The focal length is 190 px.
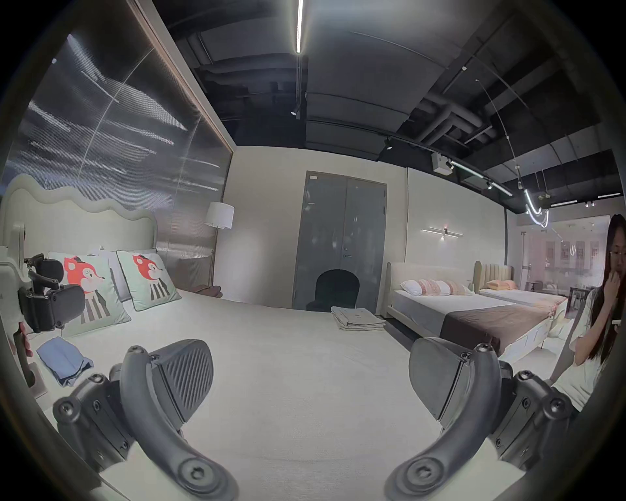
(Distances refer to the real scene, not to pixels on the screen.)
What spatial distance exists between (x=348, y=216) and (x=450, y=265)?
2334mm

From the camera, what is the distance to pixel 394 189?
3047 mm

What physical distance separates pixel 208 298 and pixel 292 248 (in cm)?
177.8

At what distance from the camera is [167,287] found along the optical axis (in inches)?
39.09

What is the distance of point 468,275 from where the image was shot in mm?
3087

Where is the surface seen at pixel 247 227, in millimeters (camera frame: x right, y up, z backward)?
(-1057, 385, -2880)

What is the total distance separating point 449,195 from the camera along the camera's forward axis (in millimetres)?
3103

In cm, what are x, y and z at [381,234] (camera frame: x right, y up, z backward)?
(117.8, 29.3, -302.3)

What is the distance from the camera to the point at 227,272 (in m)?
2.835

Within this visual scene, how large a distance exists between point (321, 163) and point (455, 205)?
9.613 feet

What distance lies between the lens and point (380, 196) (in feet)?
9.942

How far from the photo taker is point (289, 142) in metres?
2.971

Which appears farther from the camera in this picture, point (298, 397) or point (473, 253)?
point (473, 253)

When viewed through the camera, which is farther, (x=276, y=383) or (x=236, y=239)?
(x=236, y=239)

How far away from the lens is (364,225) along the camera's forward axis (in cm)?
300.9

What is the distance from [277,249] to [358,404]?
2629mm

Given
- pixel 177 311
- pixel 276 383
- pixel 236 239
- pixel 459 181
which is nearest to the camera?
pixel 276 383

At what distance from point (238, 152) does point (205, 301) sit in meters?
2.841

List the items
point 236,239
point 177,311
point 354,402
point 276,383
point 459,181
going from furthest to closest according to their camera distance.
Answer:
point 459,181 > point 236,239 > point 177,311 > point 276,383 > point 354,402

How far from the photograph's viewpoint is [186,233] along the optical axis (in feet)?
6.497

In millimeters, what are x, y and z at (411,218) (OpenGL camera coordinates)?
(1799, 611, -3047)

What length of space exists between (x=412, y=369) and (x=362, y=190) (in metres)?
3.188
